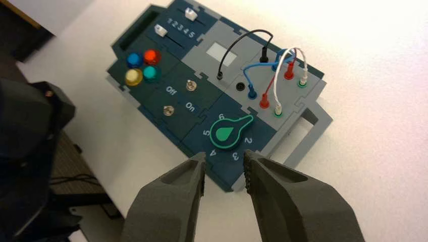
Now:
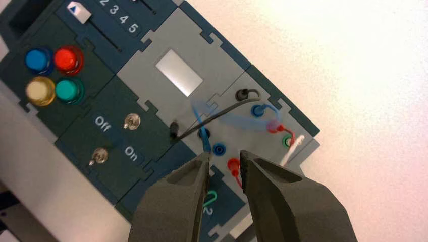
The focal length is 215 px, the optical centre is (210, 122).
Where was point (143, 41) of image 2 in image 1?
[198, 40]
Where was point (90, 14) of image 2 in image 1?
[167, 31]
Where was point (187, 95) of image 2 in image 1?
[227, 65]
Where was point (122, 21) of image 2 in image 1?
[185, 32]
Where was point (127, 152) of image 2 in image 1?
[187, 106]
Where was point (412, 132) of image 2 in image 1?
[413, 84]
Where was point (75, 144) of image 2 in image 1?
[152, 106]
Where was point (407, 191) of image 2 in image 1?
[425, 131]
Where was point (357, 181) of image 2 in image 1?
[375, 129]
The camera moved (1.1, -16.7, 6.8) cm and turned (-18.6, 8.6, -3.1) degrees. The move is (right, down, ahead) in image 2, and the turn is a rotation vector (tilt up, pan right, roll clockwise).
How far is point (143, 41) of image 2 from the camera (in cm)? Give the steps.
Match in image 1: (198, 40)
Lens distortion: small
Without the rotation = (198, 40) rotated by (18.6, -8.6, 3.1) degrees = (166, -60)
Disparity in y = -60 − 41 = -101 px
Pixels from centre = -60 − 122 = -182 px
Depth = (focal length × move down − pixels from centre × move ahead) ÷ disparity = (215 × (-16.7) − (-182) × 6.8) ÷ (-101) = (-3590.5 − (-1237.6)) ÷ (-101) = -2352.9 ÷ (-101) = 23.3 cm
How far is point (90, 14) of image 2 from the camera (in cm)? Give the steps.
Match in image 1: (167, 31)
Lens distortion: small
Without the rotation = (167, 31) rotated by (18.6, -8.6, 3.1) degrees = (126, -80)
Disparity in y = -80 − 14 = -94 px
Pixels from centre = -80 − 122 = -202 px
Depth = (focal length × move down − pixels from centre × move ahead) ÷ disparity = (215 × (-16.7) − (-202) × 6.8) ÷ (-94) = (-3590.5 − (-1373.6)) ÷ (-94) = -2216.9 ÷ (-94) = 23.6 cm
